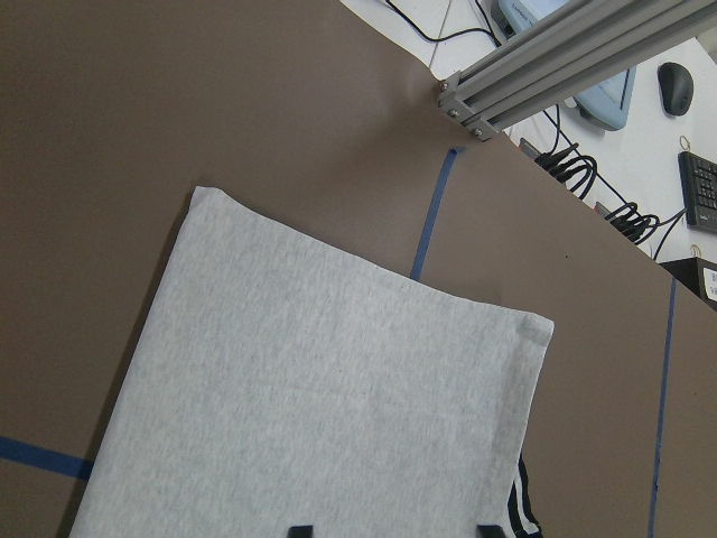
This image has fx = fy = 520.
100 centimetres — is the surface at <598, 224> closer than that to the camera? True or false? true
How far is the surface at <183, 145> to the surface at <262, 213>, in centimetres? 7.0 centimetres
The surface at <593, 201>: more than 30 centimetres from the lens or not? True or false? true
From the camera's viewpoint, is the surface at <462, 193> closer in than the surface at <652, 108>? True or false? true
Estimate depth: the surface at <183, 145>. In centimetres, please. 35.4 centimetres
In this photo, does the surface at <262, 213> lie less than 20 centimetres from the point the shot was taken from? True or false? false
Need depth of the surface at <663, 150> from the camera. In centimetres, please. 95.6 centimetres
